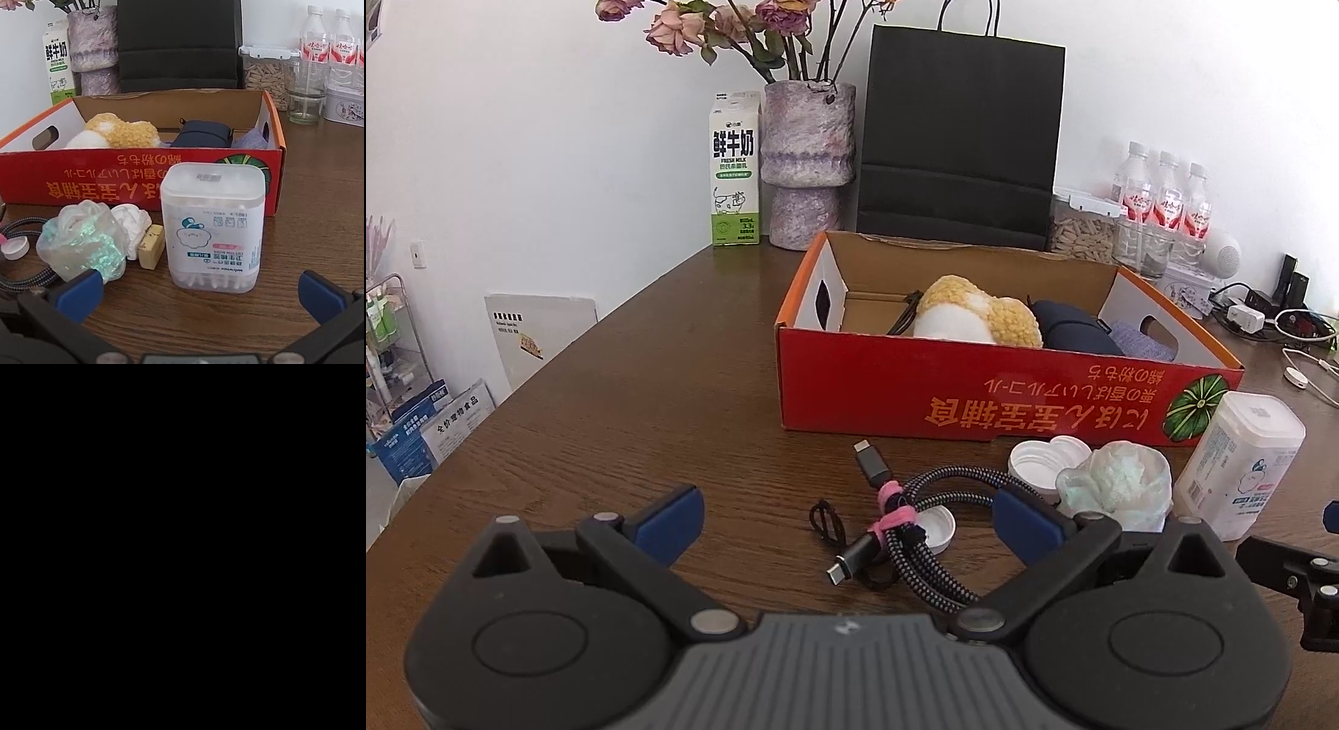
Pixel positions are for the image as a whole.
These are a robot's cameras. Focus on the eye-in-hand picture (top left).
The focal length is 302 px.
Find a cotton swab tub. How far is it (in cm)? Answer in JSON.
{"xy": [212, 227], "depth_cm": 17.8}
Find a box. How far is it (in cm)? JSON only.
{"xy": [136, 181], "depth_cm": 27.6}
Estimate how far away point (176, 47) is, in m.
0.54
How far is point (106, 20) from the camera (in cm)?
54.6
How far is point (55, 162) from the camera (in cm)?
27.2
